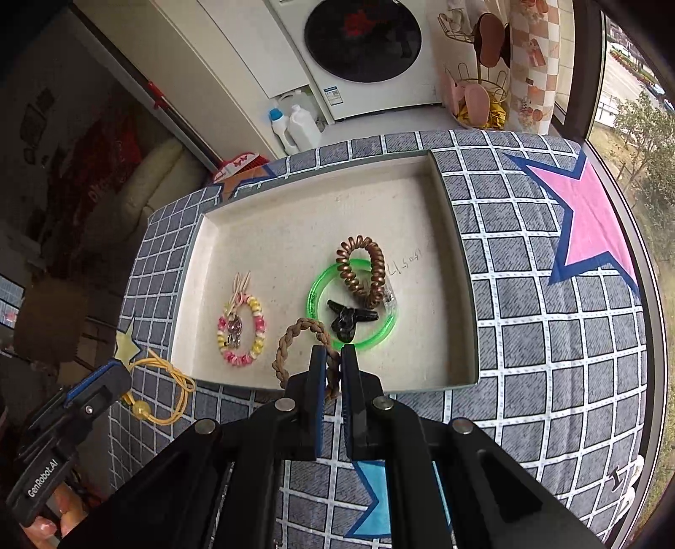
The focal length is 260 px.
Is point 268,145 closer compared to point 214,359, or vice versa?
point 214,359

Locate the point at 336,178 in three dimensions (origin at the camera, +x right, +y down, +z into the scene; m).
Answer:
(0.006, -0.117, 0.260)

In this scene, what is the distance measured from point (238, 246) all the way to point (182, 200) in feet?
0.764

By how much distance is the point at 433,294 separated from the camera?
0.652 ft

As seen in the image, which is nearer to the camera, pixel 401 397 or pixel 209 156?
pixel 401 397

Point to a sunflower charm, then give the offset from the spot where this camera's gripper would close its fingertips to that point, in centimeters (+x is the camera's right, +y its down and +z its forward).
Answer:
[168, 397], offset (-21.0, 10.5, 13.7)

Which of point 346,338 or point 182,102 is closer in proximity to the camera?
point 346,338

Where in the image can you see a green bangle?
(319, 291)

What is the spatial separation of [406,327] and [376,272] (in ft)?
0.164

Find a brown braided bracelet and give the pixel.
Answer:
(295,338)

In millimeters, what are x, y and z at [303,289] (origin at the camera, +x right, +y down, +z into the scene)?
(-26, 2, 244)

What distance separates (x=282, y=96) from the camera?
108.4cm

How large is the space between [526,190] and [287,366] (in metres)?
0.295

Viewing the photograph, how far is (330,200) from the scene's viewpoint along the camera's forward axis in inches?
10.79

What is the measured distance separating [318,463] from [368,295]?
0.499ft

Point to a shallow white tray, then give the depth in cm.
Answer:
(295, 210), 28.8 cm

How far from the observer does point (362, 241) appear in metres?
0.212

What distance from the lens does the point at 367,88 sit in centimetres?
96.9

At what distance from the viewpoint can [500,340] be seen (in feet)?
0.553

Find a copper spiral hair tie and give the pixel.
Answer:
(367, 270)

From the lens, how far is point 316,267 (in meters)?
0.248

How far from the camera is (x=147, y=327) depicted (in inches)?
12.94
